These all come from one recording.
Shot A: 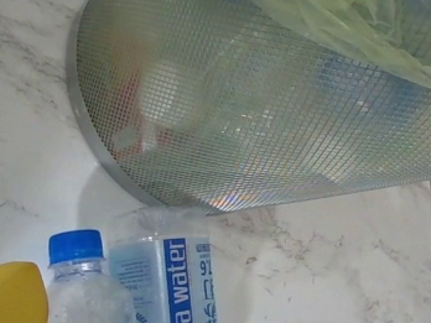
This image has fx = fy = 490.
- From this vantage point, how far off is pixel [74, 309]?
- Estimated at 0.275 m.
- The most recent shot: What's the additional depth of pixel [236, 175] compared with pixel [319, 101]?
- Pixel [236, 175] is 0.075 m farther back.
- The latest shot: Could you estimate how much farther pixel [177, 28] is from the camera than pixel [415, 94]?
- Pixel [177, 28] is farther by 0.060 m.
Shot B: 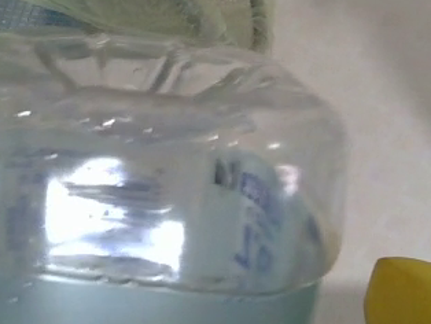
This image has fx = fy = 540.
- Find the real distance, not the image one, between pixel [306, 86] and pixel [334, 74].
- Somewhere around 0.041 m.
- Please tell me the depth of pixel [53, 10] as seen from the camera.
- Around 0.199 m.
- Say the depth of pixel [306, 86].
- Looks like 0.807 m.
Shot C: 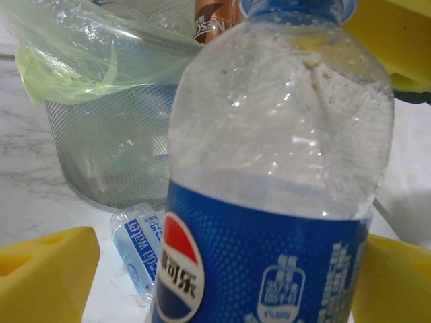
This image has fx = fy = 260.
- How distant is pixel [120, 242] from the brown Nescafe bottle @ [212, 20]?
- approx 0.283 m
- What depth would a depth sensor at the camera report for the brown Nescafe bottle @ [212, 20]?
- About 0.298 m.
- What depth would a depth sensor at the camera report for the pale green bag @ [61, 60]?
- 0.195 m from the camera.
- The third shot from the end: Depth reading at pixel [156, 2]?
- 0.264 m.
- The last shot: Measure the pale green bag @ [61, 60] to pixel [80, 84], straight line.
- Somewhere around 0.020 m.
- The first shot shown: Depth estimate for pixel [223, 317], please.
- About 0.392 m from the camera.
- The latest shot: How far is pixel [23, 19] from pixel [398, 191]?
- Around 0.736 m.
